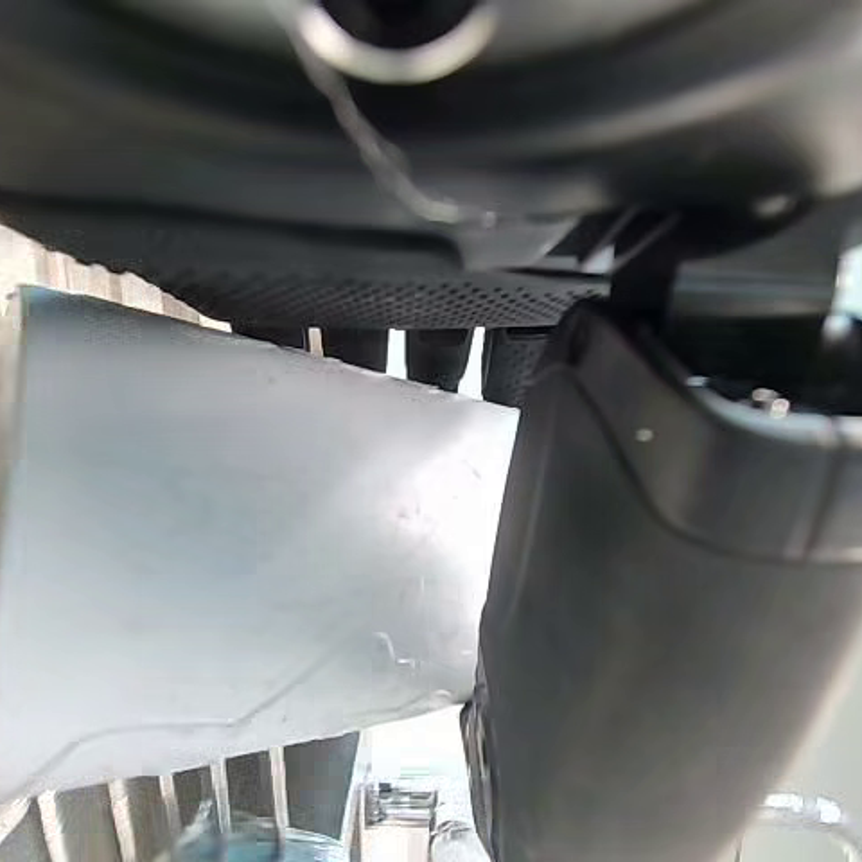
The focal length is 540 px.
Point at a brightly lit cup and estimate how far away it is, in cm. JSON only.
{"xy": [209, 539], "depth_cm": 6.8}
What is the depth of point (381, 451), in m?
0.08
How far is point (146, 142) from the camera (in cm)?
4.9
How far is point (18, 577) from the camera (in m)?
0.06
